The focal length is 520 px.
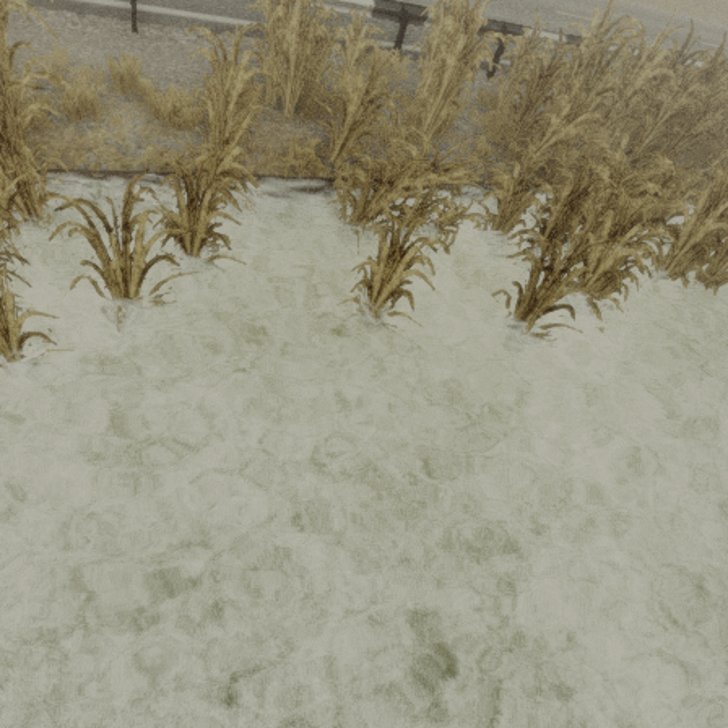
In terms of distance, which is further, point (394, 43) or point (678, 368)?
point (394, 43)

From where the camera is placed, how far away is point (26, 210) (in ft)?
15.1

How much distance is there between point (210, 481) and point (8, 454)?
148cm

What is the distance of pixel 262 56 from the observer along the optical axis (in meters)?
6.19

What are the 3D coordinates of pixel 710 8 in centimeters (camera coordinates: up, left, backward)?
(1543, -1509, -2081)

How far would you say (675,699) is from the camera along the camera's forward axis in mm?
4176

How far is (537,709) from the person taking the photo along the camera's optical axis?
3927 mm

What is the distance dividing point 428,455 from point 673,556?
2354 mm

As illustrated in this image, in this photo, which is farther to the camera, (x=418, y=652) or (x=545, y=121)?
(x=545, y=121)

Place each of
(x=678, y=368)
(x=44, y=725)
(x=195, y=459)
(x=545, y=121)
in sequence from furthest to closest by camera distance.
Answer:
(x=545, y=121) > (x=678, y=368) > (x=195, y=459) > (x=44, y=725)

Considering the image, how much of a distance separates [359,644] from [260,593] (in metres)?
0.77

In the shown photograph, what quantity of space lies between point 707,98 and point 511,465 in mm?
6901

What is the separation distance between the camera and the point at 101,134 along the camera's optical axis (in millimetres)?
5354

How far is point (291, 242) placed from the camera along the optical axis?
6.06 meters

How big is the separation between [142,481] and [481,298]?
14.2 ft

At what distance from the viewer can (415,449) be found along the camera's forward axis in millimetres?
4926

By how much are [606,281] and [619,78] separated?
4.26 meters

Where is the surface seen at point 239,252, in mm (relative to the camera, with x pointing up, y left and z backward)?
(1290, 1415, -5833)

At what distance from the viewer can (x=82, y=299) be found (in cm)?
497

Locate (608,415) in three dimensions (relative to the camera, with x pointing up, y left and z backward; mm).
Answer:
(-531, -2678, -5762)

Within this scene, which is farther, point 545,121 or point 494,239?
point 545,121

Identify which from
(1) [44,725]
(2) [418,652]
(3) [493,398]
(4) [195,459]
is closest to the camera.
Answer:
(1) [44,725]

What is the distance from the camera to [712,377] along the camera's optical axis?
6.41m
